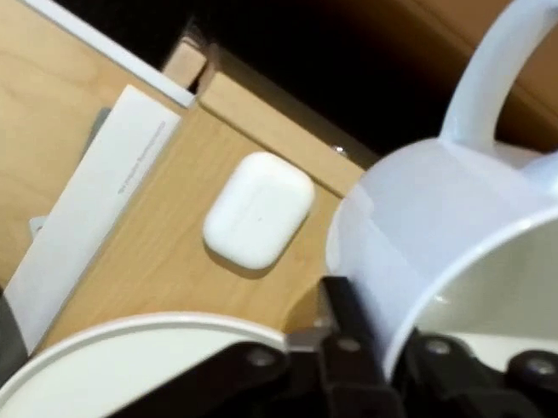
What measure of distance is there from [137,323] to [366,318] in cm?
21.7

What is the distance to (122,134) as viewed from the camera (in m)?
0.353

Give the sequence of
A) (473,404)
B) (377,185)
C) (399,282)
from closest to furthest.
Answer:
(473,404) → (399,282) → (377,185)

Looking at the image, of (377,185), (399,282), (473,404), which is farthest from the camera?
(377,185)

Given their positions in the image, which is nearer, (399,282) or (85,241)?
(399,282)

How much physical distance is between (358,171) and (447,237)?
8.38 inches

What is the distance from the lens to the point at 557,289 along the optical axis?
18.7 cm

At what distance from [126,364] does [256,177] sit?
0.447 feet

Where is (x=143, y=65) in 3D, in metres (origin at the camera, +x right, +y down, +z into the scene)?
(-0.077, -0.081, 0.357)

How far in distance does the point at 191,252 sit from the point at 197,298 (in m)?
0.029

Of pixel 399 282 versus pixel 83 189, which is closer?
pixel 399 282

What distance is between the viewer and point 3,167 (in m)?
0.360

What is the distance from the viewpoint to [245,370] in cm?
11.3

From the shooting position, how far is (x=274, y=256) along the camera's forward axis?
33.8cm

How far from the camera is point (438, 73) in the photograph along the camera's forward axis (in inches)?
18.21

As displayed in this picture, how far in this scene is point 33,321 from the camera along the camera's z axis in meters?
0.385

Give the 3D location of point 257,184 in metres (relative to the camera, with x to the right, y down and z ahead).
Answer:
(-0.011, -0.012, 0.321)

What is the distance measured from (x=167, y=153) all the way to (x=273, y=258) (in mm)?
80

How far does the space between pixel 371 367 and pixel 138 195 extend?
24.1cm

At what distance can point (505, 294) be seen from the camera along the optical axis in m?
0.197

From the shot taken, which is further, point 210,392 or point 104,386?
point 104,386

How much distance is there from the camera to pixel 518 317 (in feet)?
0.648

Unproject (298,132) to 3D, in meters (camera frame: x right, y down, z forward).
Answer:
(0.010, -0.040, 0.333)
